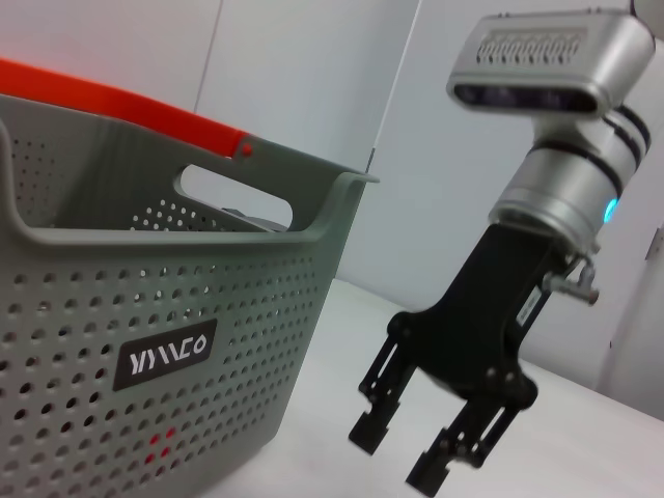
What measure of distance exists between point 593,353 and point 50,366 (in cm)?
77.1

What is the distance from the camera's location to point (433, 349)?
326 millimetres

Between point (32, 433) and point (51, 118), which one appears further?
point (51, 118)

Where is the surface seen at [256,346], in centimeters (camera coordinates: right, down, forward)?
(-3.8, 5.0, 34.4)

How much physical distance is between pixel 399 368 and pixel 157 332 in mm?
142

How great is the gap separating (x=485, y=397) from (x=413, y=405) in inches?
10.92

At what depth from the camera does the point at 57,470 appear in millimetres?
245

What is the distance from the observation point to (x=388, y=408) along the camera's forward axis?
1.167ft

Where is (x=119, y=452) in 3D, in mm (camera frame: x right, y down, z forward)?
(-88, 85, 271)

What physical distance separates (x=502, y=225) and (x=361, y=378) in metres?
0.31

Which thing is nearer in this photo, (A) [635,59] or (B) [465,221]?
(A) [635,59]

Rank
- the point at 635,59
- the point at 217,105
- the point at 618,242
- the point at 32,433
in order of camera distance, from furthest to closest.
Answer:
the point at 618,242 > the point at 217,105 > the point at 635,59 > the point at 32,433

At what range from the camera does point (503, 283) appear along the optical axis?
12.46 inches

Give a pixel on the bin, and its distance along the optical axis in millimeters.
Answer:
(157, 343), 267 millimeters

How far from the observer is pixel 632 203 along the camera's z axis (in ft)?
2.68

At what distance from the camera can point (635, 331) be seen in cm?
82.3

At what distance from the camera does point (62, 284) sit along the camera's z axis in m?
0.22

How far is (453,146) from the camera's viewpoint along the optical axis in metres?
0.90
